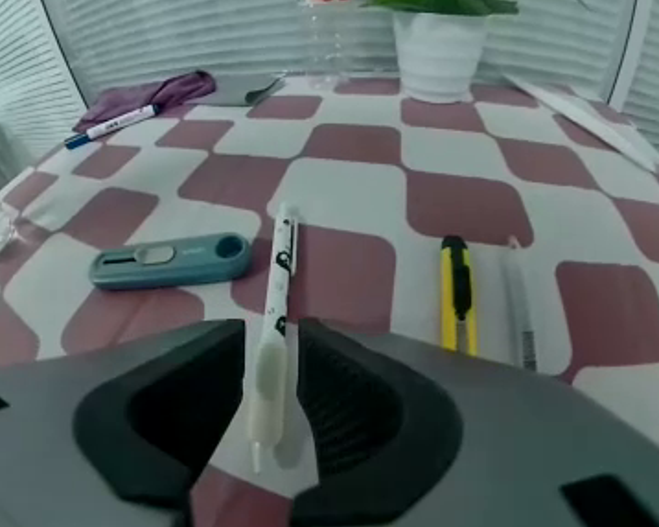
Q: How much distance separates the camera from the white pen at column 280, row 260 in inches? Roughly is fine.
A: 6 inches
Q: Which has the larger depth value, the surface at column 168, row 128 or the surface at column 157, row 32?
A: the surface at column 157, row 32
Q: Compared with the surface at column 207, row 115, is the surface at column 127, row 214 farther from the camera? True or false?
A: false
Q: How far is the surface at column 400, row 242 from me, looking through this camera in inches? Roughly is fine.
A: 7 inches
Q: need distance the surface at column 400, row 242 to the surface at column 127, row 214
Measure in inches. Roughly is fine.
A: 8 inches
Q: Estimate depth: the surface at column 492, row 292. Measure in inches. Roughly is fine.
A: 6 inches
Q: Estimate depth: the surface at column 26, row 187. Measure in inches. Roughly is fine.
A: 8 inches
